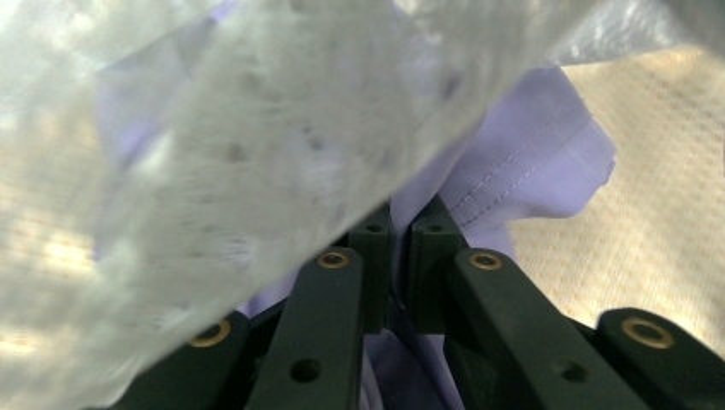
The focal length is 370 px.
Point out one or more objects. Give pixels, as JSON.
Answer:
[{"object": "lavender cloth", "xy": [522, 171]}, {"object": "mesh", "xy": [257, 128]}]

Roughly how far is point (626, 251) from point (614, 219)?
15 mm

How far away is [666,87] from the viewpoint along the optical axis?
7.46 inches

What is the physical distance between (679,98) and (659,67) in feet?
0.069

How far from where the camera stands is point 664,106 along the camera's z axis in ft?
0.610

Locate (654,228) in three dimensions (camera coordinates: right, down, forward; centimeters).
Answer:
(12.7, 1.0, 16.0)

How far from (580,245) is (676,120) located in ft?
0.284

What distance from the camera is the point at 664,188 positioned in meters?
0.168

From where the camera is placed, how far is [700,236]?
0.154 metres

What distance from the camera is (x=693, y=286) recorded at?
146mm

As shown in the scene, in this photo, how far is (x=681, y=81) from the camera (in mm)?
189

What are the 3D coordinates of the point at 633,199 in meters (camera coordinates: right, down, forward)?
(0.123, -0.003, 0.168)

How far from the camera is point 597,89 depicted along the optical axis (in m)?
0.194

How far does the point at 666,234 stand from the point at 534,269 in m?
0.059

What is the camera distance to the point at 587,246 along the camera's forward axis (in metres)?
0.160
